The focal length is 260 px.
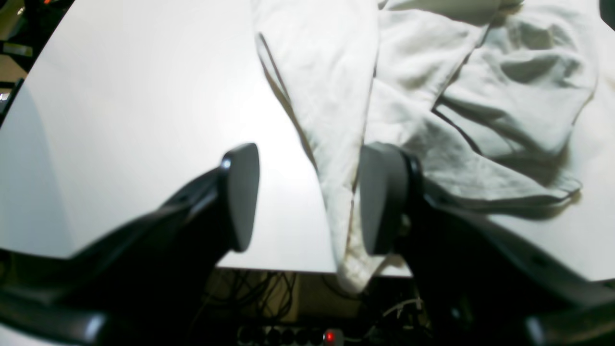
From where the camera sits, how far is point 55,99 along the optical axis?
0.30 metres

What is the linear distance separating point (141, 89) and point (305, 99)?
19.2 cm

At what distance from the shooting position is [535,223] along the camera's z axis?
0.18 metres

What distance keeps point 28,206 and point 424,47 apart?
1.372ft

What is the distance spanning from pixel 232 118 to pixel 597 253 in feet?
1.00

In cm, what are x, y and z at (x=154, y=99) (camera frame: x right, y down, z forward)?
(-17.1, -8.2, 28.2)

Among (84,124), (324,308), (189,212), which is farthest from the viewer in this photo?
(324,308)

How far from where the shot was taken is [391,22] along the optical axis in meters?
0.28

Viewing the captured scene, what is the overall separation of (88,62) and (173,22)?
0.12 m

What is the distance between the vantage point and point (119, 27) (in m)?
0.34

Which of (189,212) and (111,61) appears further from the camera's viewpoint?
(111,61)

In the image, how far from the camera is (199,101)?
27.3 cm

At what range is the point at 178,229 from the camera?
0.07 meters

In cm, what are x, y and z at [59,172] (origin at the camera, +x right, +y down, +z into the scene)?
(-25.5, -0.3, 25.9)

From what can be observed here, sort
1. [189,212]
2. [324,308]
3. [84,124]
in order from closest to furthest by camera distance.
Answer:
[189,212]
[84,124]
[324,308]

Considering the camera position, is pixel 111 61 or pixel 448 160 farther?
pixel 111 61

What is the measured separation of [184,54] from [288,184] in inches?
8.44

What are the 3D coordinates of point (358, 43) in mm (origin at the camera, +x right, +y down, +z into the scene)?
(47, -136, 269)

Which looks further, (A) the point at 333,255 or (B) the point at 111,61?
(B) the point at 111,61

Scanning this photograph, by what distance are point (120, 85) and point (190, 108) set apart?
4.04 inches

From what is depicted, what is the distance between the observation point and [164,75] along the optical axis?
29.4 centimetres

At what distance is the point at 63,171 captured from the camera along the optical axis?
10.20 inches

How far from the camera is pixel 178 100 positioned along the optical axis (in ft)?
0.91
